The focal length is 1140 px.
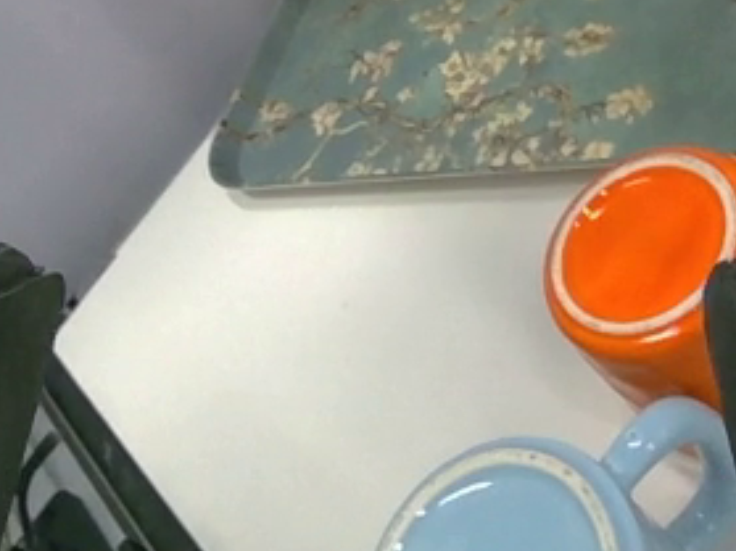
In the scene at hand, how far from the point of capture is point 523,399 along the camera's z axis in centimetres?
49.1

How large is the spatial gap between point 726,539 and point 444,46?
0.332m

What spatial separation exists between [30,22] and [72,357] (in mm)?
216

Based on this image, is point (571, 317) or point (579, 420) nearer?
point (571, 317)

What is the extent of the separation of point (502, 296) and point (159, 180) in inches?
14.60

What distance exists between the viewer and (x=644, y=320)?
366mm

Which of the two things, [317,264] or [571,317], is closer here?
[571,317]

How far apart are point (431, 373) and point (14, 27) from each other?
37.9cm

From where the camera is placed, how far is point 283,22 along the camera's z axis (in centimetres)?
74.8

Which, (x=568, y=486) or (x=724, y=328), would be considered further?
(x=568, y=486)

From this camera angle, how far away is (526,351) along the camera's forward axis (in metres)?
0.502

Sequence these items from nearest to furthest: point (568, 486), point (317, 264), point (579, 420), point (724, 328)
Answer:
1. point (724, 328)
2. point (568, 486)
3. point (579, 420)
4. point (317, 264)

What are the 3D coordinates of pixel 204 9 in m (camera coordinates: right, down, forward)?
(-0.114, -0.187, 0.786)

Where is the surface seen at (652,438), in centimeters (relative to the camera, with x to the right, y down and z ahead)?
(8.9, 5.0, 36.3)

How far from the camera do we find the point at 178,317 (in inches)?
26.68

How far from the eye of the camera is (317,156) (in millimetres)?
661

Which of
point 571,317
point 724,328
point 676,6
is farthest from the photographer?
point 676,6

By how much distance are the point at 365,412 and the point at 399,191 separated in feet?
0.412

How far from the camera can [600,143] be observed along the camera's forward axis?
0.527 meters

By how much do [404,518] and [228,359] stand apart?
257mm

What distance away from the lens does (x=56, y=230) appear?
79.3 centimetres

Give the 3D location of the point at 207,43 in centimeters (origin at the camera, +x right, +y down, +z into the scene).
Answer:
(-11.4, -16.5, 79.7)

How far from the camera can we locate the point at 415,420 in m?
0.523
